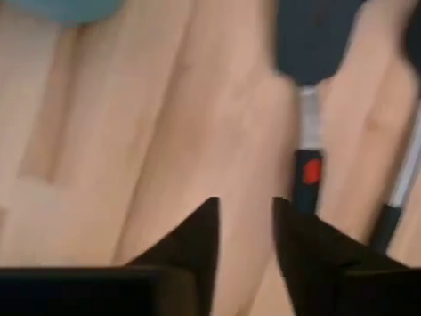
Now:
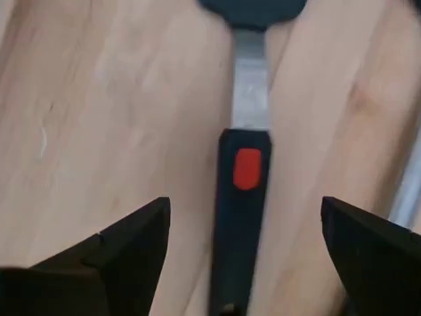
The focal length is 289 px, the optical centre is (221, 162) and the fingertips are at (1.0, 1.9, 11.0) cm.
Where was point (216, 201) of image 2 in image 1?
[294, 194]
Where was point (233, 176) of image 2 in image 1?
[302, 177]
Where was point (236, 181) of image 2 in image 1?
[304, 180]
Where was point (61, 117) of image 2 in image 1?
[197, 145]
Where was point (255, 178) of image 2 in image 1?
[316, 178]
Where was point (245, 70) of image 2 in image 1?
[306, 110]
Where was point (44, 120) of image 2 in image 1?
[187, 148]
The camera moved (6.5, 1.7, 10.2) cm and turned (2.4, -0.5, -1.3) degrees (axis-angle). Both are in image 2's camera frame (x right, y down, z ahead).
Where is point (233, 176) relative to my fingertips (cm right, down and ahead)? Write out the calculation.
Same point in image 1: (302, 177)
Lens distortion: small
With the camera's turn undone = (302, 177) rotated by (-2.4, 0.5, 1.3) degrees = (304, 191)
Disparity in x = 304 − 233 = 71 px
Pixels from centre = 304 − 221 = 83 px
Depth = (focal length × move right − pixels from centre × move ahead) / disparity = (289 × 6.5 − 83 × 10.2) / 71 = (1878.5 − 846.6) / 71 = 1031.9 / 71 = 14.5 cm
Right of the camera = (x − centre x) × depth / focal length = (233 − 221) × 14.5 / 289 = 0.6 cm
Down from the camera = (y − centre y) × depth / focal length = (176 − 162) × 14.5 / 289 = 0.7 cm
Offset = (right, down, depth) − fingertips = (0.6, 0.7, 14.5) − (1.0, 1.9, 11.0) = (-0.4, -1.2, 3.5) cm
Would closing now pinch that exact spot? no
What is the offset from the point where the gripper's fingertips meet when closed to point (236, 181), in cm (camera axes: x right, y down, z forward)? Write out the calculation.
Same point in image 1: (304, 180)
Lens distortion: small
With the camera's turn undone = (304, 180) rotated by (-2.4, 0.5, 1.3) degrees = (306, 194)
Disparity in x = 306 − 236 = 70 px
Pixels from centre = 306 − 221 = 85 px
Depth = (focal length × move right − pixels from centre × move ahead) / disparity = (289 × 6.5 − 85 × 10.2) / 70 = (1878.5 − 867) / 70 = 1011.5 / 70 = 14.4 cm
Right of the camera = (x − centre x) × depth / focal length = (236 − 221) × 14.4 / 289 = 0.7 cm
Down from the camera = (y − centre y) × depth / focal length = (181 − 162) × 14.4 / 289 = 0.9 cm
Offset = (right, down, depth) − fingertips = (0.7, 0.9, 14.4) − (1.0, 1.9, 11.0) = (-0.3, -1.0, 3.4) cm
Would closing now pinch that exact spot? no
